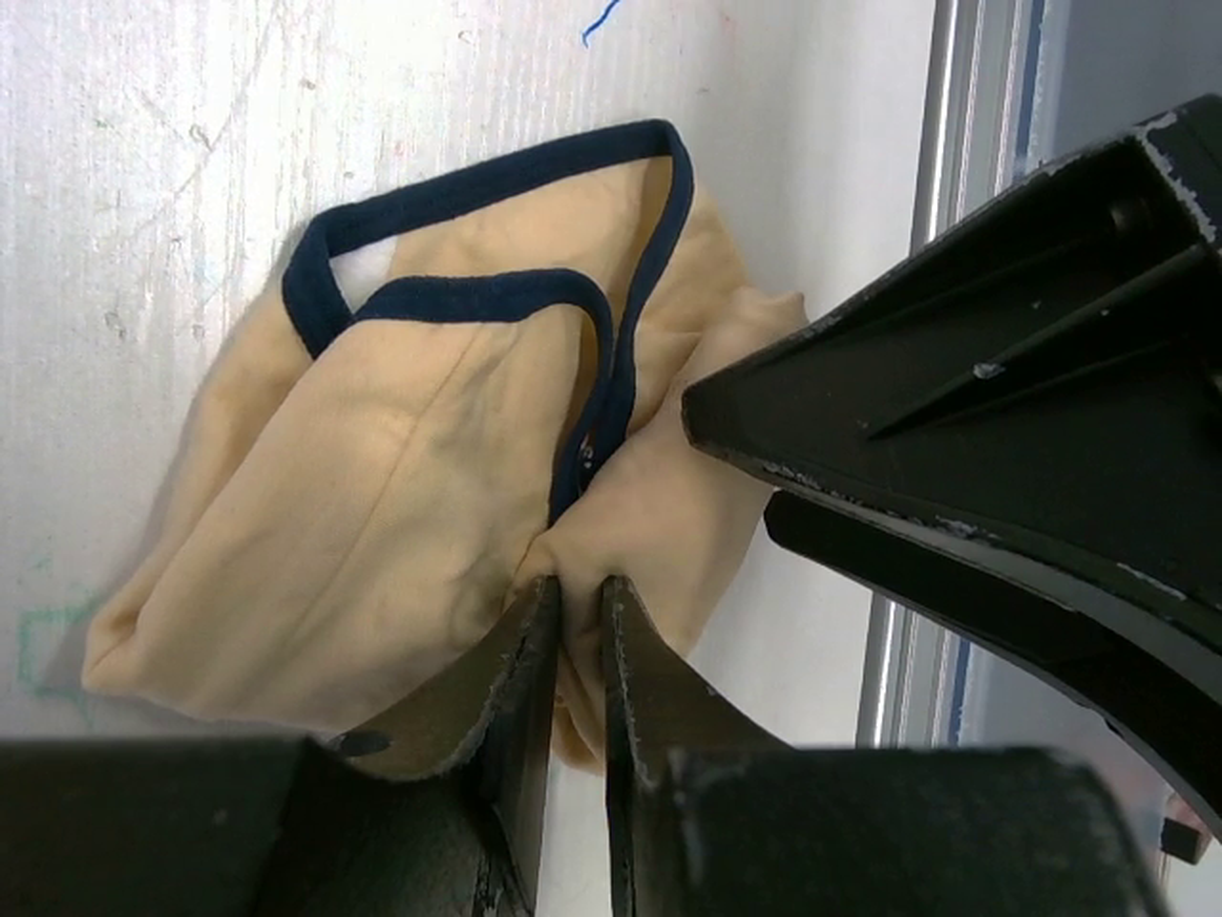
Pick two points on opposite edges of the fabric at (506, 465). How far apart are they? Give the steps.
True size ≈ 10.0 cm
Edge pixels: (234, 338), (732, 571)
Apparent size = √((732 − 234)² + (571 − 338)²) = 550 px
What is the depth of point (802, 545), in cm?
16.0
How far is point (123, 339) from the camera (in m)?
0.102
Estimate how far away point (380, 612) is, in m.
0.120
